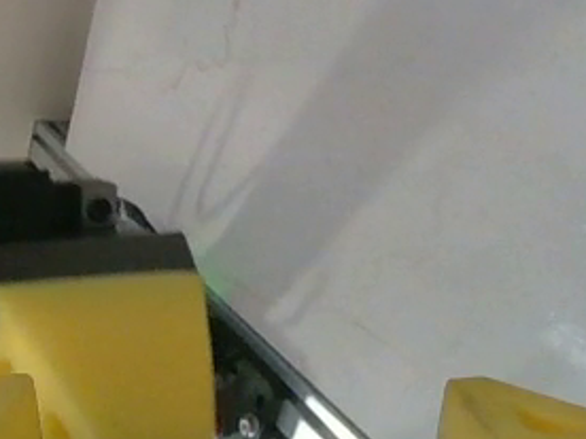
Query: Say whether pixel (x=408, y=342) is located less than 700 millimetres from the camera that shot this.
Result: yes
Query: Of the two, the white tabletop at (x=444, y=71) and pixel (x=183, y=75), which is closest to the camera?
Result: The white tabletop at (x=444, y=71) sits closer.
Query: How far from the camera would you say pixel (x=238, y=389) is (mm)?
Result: 562 millimetres.
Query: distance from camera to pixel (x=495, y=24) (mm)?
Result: The camera is 412 millimetres from pixel (x=495, y=24).
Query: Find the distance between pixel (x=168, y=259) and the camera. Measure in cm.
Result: The depth is 14.2 centimetres.
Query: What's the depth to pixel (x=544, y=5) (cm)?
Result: About 39.1 centimetres from the camera.
